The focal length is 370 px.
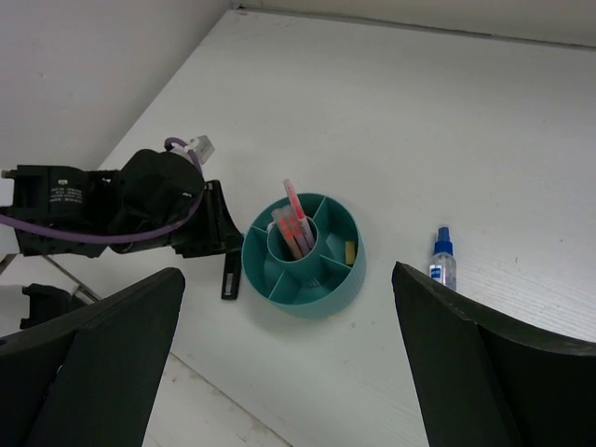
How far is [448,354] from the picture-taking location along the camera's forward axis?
94mm

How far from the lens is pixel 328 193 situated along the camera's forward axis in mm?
579

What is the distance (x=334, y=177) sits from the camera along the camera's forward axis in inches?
23.14

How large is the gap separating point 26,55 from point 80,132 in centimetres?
15.9

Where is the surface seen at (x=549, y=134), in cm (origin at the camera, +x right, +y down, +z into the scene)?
(35.5, -13.0, 51.6)

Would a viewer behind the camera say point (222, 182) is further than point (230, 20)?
No

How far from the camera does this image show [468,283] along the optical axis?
0.459m

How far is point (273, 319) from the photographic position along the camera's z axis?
51.1cm

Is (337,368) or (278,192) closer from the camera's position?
(337,368)

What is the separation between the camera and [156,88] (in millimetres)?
858

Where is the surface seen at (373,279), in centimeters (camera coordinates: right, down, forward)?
(10.0, 7.2, 49.6)

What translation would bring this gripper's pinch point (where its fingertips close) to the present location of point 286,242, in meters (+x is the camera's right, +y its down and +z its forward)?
(-0.011, 0.001, 0.301)

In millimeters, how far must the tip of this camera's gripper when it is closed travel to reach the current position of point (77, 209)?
285

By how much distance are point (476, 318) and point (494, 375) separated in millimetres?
18

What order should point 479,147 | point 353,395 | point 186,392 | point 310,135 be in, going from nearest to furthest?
point 353,395, point 186,392, point 479,147, point 310,135

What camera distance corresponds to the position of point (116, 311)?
0.318 feet

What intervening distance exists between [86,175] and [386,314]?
0.379 metres

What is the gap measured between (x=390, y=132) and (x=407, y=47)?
19.7 cm

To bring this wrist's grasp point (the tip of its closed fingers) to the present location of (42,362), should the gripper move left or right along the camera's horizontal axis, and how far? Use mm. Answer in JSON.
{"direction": "left", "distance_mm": 44}

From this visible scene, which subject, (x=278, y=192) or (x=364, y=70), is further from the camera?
(x=364, y=70)

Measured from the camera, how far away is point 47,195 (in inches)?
13.13

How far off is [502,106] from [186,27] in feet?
2.353

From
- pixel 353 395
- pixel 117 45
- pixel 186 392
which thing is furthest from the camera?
pixel 117 45

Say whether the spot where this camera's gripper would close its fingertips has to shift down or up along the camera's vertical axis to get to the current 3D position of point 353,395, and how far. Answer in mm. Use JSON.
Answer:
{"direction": "down", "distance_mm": 184}

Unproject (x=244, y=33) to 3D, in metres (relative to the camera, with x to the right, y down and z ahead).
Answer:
(-0.126, -0.439, 0.835)

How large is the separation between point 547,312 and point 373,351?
0.672 feet

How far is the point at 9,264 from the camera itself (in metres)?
0.705
